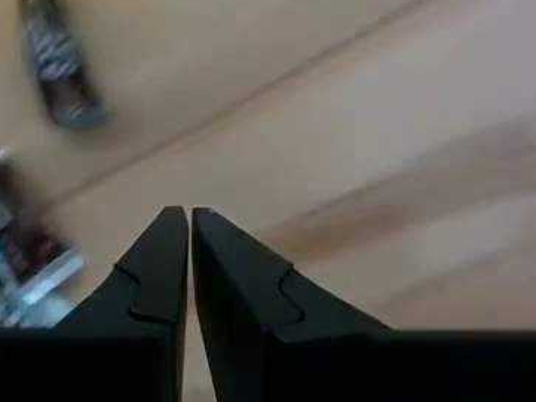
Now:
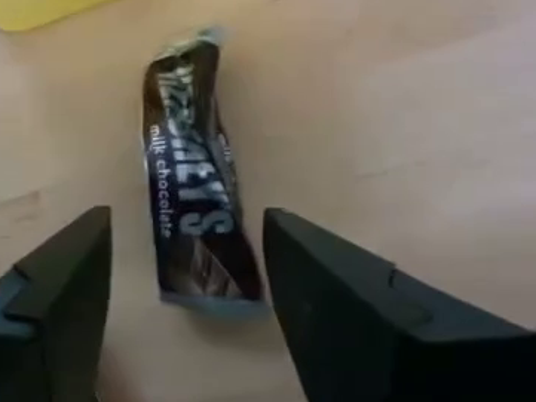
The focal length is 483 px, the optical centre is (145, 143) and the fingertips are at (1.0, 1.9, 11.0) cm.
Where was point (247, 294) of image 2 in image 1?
[92, 104]
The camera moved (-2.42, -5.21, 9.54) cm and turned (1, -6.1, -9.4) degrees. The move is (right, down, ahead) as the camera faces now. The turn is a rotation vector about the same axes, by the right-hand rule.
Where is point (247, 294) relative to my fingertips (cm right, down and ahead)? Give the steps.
In image 1: (92, 104)
Lens distortion: small
With the camera's turn undone = (92, 104) rotated by (-1, 6.1, 9.4) degrees = (150, 109)
Parallax in y = 109 − 294 = -185 px
Pixels from centre = 109 − 143 = -34 px
Depth = (focal length × move down − pixels from centre × move ahead) ÷ parallax = (483 × (-5.21) − (-34) × 9.54) ÷ (-185) = (-2516.43 − (-324.36)) ÷ (-185) = -2192.07 ÷ (-185) = 11.8 cm
Right of the camera = (x − centre x) × depth ÷ focal length = (247 − 145) × 11.8 ÷ 483 = 2.5 cm
Down from the camera = (y − centre y) × depth ÷ focal length = (294 − 143) × 11.8 ÷ 483 = 3.7 cm
Offset = (right, down, depth) − fingertips = (2.5, 3.7, 11.8) − (1.0, 1.9, 11.0) = (1.5, 1.8, 0.8) cm
Between the fingers? no
